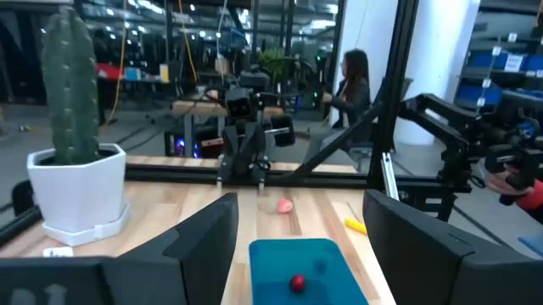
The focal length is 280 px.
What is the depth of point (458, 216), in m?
2.445
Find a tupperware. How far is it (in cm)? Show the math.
Pixel: (293, 259)
Edge pixels: (250, 271), (351, 271)
Size in the image = 351 - 250 = 101 px
Actual size: about 14.3 cm
Distance from the camera = focal length * actual size / size in the image = 280 * 14.3 / 101 = 39.6 cm
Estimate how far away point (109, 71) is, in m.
3.938
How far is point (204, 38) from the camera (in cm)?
381.6
